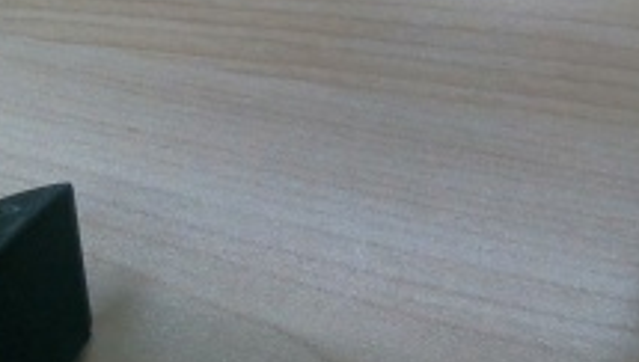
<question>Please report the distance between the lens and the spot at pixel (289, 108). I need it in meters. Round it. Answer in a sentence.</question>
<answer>From the viewpoint of this photo, the spot at pixel (289, 108) is 0.11 m away.</answer>
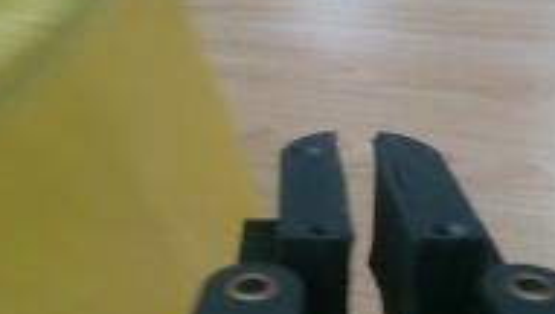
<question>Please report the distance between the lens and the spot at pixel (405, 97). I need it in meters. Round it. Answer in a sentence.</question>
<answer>From the viewpoint of this photo, the spot at pixel (405, 97) is 0.32 m away.</answer>
